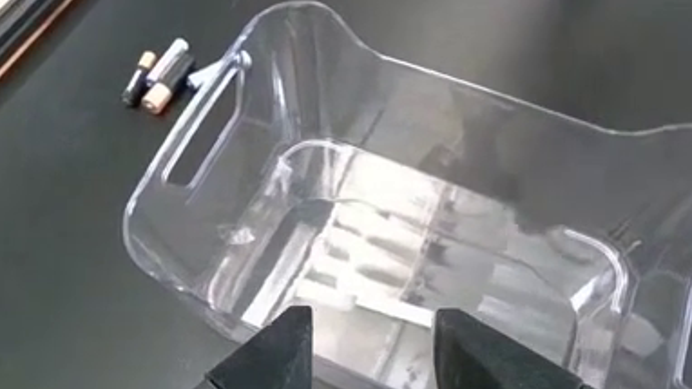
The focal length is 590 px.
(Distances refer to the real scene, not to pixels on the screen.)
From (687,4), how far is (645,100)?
0.349ft

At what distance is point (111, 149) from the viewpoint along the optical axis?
0.395 m

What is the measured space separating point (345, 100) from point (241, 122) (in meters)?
0.086

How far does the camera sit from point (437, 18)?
1.497 ft

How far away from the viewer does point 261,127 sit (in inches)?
13.49

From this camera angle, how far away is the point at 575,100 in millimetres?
420

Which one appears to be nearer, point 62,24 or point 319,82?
point 319,82

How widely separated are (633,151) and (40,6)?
0.432 m

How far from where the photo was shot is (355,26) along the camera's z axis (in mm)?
453

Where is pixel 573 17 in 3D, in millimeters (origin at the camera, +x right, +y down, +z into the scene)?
(171, -133, 460)

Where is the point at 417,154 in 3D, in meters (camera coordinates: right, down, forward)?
(0.046, -0.026, 0.394)

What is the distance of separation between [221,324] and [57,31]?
27.6cm

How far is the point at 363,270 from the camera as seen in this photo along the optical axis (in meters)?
0.352

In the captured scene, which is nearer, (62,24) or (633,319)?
(633,319)

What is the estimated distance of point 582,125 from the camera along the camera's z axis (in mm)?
383

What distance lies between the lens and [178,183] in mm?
279

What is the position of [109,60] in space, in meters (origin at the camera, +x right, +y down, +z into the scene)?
(-0.176, -0.099, 0.434)

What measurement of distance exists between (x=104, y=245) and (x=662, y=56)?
41.1 centimetres

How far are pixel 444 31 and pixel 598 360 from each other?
25.6 centimetres

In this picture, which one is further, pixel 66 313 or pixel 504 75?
pixel 504 75

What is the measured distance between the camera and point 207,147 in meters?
0.295

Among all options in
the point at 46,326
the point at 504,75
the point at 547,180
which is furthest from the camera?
the point at 504,75

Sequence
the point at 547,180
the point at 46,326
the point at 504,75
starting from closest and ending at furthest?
the point at 46,326 < the point at 547,180 < the point at 504,75
